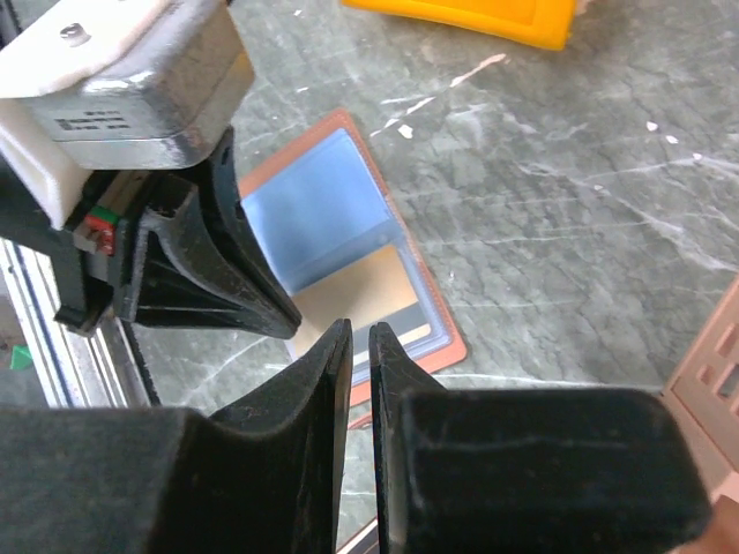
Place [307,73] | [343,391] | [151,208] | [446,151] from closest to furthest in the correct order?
[343,391]
[151,208]
[446,151]
[307,73]

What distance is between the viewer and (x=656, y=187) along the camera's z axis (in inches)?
8.34

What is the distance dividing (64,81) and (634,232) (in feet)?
0.741

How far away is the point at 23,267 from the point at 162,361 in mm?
171

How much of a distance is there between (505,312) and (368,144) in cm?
12.3

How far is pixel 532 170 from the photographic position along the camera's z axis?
232 millimetres

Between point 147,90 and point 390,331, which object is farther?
point 390,331

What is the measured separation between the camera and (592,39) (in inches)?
8.58

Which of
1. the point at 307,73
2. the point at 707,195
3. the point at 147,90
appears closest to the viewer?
the point at 147,90

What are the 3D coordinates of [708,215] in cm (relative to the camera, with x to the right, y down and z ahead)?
(15.1, -2.7, 20.5)

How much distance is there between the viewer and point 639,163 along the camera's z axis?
214mm

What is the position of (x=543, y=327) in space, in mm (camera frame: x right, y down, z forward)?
(85, 28, 235)

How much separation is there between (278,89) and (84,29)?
0.650 feet

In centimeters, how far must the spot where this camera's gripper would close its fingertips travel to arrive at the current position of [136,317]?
11.0

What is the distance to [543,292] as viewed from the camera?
0.766ft

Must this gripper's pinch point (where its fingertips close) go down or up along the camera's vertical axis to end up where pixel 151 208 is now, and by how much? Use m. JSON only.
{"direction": "up", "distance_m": 0.038}

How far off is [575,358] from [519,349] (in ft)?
0.092

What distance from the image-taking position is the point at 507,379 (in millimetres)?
243

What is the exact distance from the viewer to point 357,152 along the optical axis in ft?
0.847

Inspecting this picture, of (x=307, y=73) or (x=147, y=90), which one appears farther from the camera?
(x=307, y=73)

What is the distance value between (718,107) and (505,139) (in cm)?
9.3

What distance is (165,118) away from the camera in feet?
0.318

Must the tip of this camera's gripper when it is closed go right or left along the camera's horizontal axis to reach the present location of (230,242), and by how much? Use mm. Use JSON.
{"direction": "left", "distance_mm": 60}

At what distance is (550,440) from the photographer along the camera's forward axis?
0.105ft

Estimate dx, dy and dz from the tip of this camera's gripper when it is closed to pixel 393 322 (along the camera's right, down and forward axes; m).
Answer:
(0.011, 0.010, 0.103)

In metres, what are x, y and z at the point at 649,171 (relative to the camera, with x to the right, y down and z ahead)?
(0.128, -0.048, 0.212)

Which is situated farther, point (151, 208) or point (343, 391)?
point (151, 208)
